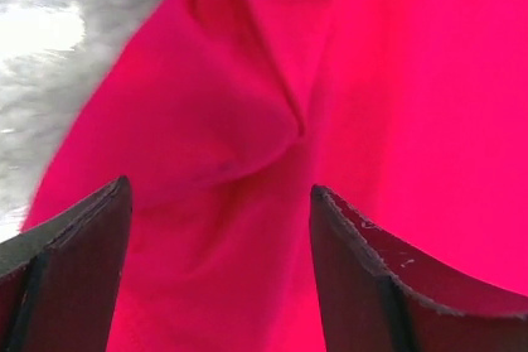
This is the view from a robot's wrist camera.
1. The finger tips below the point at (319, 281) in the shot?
no
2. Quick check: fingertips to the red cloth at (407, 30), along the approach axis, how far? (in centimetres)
7.8 centimetres
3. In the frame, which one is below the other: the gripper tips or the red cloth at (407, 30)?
the gripper tips
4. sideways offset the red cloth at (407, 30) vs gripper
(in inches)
2.9 inches to the right
